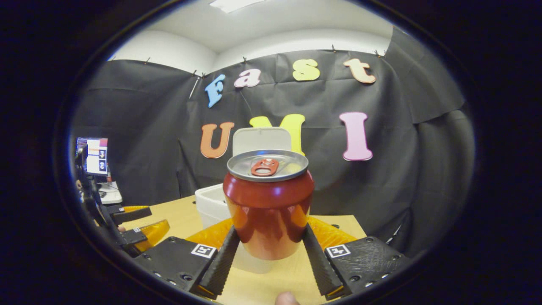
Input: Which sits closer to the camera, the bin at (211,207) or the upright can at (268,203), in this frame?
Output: upright can
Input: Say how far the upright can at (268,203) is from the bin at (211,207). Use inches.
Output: 8.9
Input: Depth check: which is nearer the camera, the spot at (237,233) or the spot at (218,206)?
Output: spot at (237,233)
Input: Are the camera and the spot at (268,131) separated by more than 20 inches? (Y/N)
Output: N
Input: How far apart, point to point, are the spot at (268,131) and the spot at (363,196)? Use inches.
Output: 25.4
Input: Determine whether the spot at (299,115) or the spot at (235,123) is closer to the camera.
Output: spot at (299,115)
